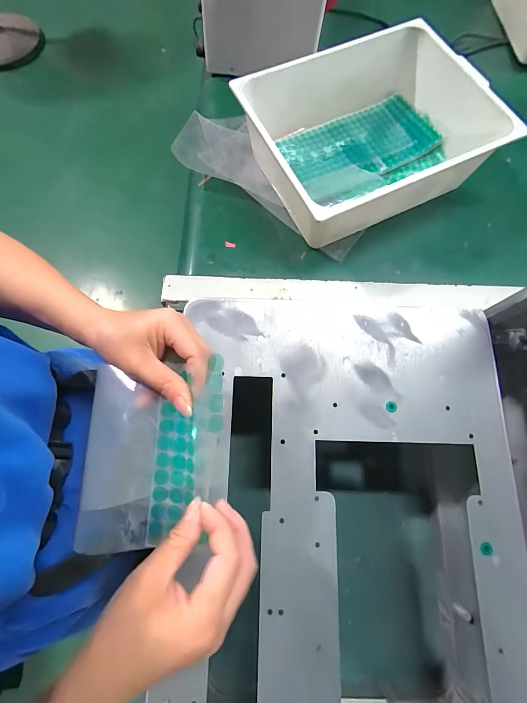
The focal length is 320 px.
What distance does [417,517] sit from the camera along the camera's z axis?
1.449ft

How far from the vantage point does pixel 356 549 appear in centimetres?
43.9

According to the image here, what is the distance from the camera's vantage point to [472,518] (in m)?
0.323

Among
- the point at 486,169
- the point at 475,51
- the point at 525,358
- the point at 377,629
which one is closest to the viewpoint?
the point at 377,629

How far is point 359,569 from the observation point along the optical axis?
0.434 meters

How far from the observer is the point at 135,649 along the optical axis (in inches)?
7.13

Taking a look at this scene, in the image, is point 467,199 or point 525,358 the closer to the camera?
point 525,358

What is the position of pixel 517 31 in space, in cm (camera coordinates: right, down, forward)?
(54.6, -69.1, 66.7)

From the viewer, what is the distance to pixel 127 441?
0.832ft

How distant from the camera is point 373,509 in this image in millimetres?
448

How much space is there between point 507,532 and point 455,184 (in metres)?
0.540

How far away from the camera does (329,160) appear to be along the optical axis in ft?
1.845

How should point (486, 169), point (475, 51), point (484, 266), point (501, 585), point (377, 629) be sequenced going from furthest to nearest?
point (475, 51)
point (486, 169)
point (484, 266)
point (377, 629)
point (501, 585)

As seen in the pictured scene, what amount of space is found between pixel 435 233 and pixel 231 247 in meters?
0.346

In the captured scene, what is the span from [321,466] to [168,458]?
0.874 ft

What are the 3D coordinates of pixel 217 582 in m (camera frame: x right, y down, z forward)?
(-0.028, 0.139, 0.202)

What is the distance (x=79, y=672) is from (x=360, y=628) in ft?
1.190

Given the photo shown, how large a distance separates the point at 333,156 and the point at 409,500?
0.570 meters

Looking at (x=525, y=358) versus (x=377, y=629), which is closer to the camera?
(x=377, y=629)

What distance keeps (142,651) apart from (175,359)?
172mm

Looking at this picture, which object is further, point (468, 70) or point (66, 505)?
point (468, 70)

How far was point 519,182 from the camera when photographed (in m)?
0.595

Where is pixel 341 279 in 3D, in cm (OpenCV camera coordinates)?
(12.5, -11.7, 51.5)
